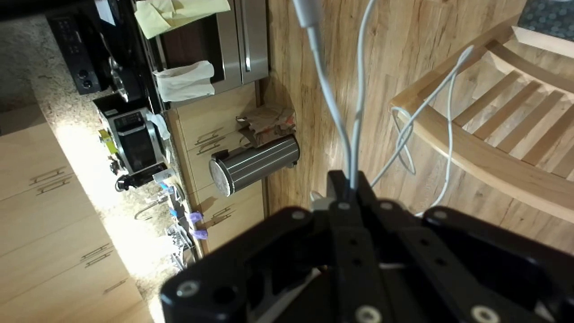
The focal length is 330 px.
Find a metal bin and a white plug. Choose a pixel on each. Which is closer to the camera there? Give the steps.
Metal bin: pixel (256, 163), depth ≈ 242.9 cm
White plug: pixel (307, 13), depth ≈ 14.1 cm
Comparison: 14.1 < 242.9
Closer: white plug
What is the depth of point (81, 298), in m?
2.73
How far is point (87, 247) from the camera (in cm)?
254.0
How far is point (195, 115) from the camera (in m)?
2.29
